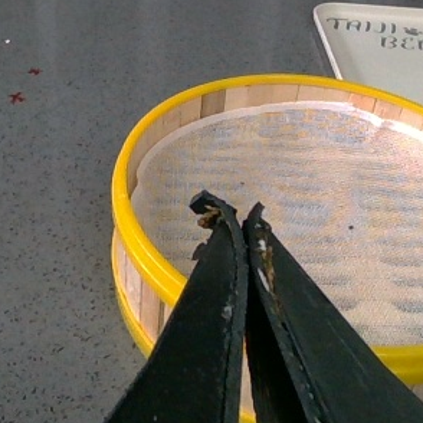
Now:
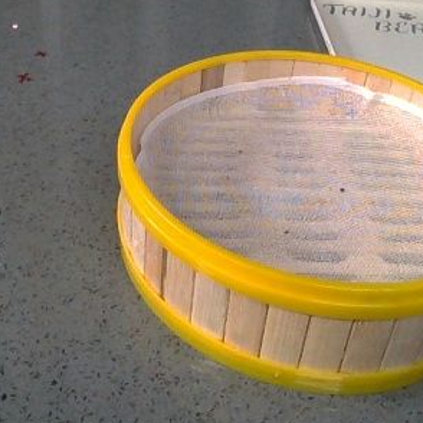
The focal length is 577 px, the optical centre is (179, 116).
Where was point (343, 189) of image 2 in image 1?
[351, 226]
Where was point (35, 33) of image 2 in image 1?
[28, 49]
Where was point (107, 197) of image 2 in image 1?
[101, 231]
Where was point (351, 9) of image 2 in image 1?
[356, 23]
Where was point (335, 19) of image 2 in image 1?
[339, 34]
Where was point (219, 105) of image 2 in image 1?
[220, 132]
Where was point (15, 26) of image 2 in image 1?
[7, 41]
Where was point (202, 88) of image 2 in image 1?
[202, 114]
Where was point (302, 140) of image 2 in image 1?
[308, 170]
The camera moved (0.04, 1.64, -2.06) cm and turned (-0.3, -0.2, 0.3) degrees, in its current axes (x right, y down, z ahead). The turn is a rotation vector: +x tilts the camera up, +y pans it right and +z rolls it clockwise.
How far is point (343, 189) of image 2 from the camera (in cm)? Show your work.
Match in image 1: (351, 226)
Lens distortion: small
Without the rotation = (351, 226) rotated by (0.3, 0.2, -0.3) degrees = (354, 222)
Parallax in y = 222 - 189 = 33 px
Pixels from centre = 222 - 116 = 106 px
Depth = (focal length * move down - pixels from centre * move ahead) / parallax = (577 * 1.64 - 106 * (-2.06)) / 33 = (946.28 - (-218.36)) / 33 = 1164.64 / 33 = 35.3 cm
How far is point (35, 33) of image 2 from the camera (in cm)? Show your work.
Match in image 1: (28, 49)
Lens distortion: small
Without the rotation = (28, 49) rotated by (0.3, 0.2, -0.3) degrees = (30, 47)
Parallax in y = 47 - 33 = 14 px
Pixels from centre = 47 - 116 = -69 px
Depth = (focal length * move down - pixels from centre * move ahead) / parallax = (577 * 1.64 - (-69) * (-2.06)) / 14 = (946.28 - 142.14) / 14 = 804.14 / 14 = 57.4 cm
